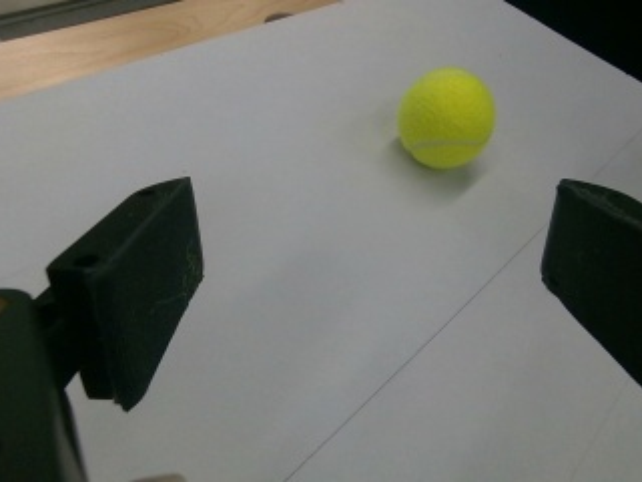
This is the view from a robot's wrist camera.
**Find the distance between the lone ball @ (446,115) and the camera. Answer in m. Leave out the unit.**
0.272

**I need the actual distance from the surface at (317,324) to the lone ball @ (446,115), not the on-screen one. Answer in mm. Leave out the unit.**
153

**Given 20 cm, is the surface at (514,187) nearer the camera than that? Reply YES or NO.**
NO

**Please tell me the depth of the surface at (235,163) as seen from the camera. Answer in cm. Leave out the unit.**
29.1

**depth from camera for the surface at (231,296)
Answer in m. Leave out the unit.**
0.234

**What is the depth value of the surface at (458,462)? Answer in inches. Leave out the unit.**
7.9

